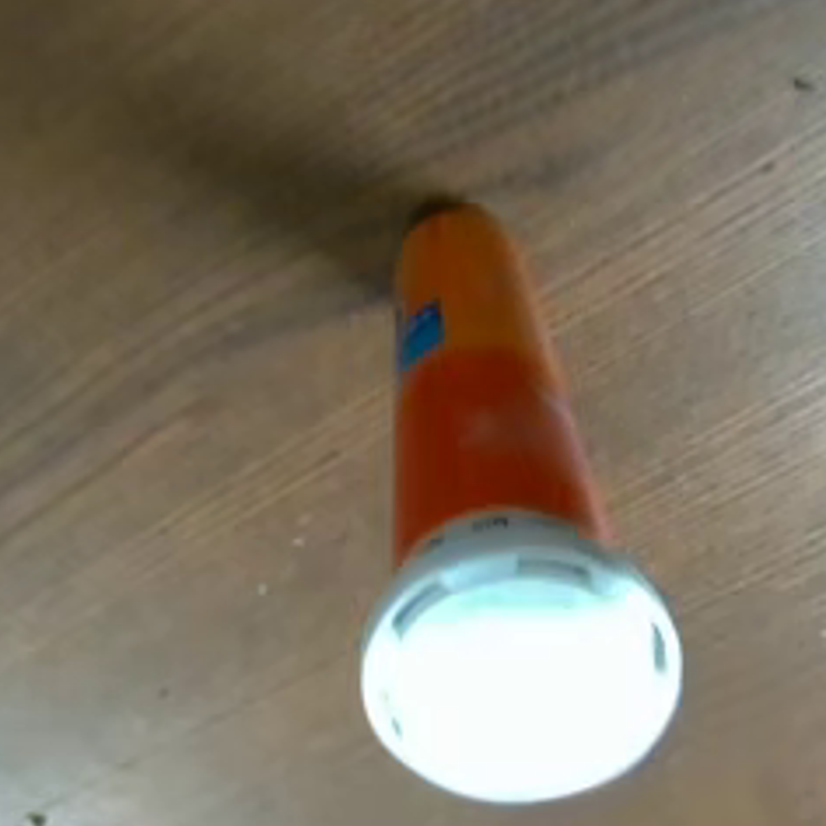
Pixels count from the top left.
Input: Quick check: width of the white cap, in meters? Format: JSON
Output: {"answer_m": 0.034}
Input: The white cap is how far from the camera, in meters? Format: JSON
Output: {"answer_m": 0.119}
